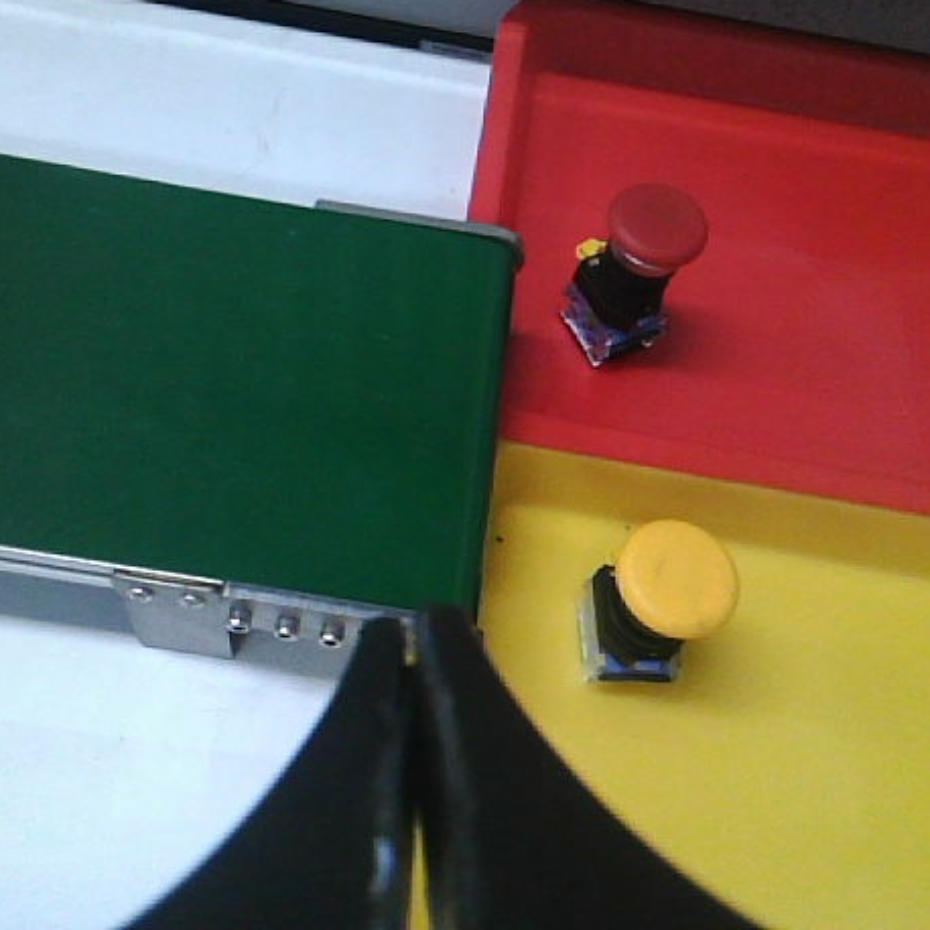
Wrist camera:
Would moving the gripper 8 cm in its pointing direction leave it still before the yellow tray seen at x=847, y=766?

yes

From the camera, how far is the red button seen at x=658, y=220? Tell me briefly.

Close to 37.2 cm.

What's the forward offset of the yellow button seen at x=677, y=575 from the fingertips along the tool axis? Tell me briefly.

Still 17.6 cm.

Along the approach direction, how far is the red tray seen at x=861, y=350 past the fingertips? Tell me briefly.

Around 33.1 cm forward.

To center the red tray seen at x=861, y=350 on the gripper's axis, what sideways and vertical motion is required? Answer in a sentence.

To line the gripper up with the red tray seen at x=861, y=350 in its own frame, it should move 19.6 cm right and 5.7 cm down.

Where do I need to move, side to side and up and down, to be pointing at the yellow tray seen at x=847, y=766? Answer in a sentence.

Jog 15.1 cm right and 16.8 cm down.

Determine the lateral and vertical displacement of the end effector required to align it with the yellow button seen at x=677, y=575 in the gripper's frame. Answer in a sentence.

The alignment correction needed for the yellow button seen at x=677, y=575 in gripper coordinates is 8.0 cm right and 8.3 cm down.

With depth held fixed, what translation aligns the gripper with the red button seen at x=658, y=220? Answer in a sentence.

Move 8.9 cm right and 1.0 cm up to align with the red button seen at x=658, y=220.

